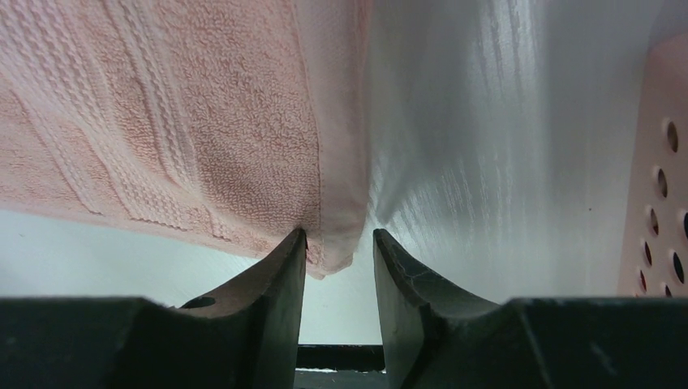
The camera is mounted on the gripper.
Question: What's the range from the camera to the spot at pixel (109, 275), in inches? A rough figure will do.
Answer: Maybe 10 in.

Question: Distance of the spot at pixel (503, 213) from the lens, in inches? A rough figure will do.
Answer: It's 5 in away.

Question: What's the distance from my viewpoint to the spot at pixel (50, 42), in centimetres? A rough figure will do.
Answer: About 11 cm from the camera.

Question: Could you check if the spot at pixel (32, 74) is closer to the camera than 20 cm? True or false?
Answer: True

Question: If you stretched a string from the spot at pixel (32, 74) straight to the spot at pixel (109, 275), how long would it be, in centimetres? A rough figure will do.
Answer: I get 17 cm.

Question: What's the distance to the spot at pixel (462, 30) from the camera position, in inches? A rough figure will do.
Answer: Looks like 4 in.

